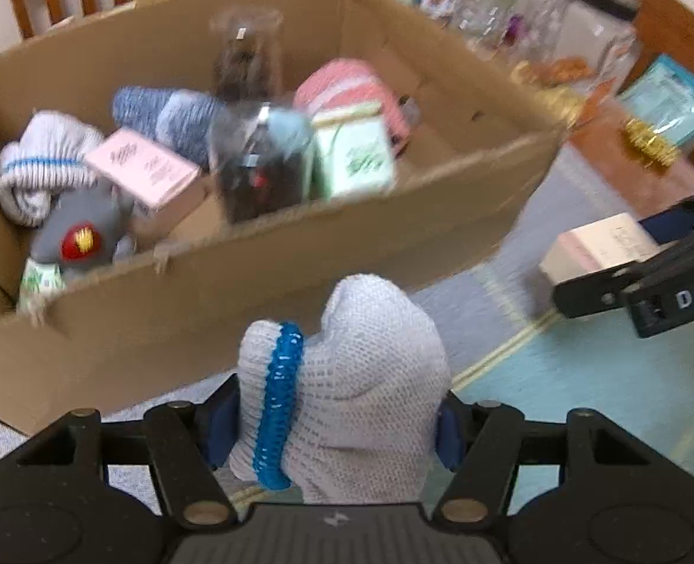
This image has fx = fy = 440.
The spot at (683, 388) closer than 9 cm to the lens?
No.
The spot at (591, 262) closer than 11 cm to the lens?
No.
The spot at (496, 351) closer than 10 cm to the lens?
No.
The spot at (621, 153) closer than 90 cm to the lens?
Yes.
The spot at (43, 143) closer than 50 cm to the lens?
Yes.
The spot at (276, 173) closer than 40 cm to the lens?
Yes.
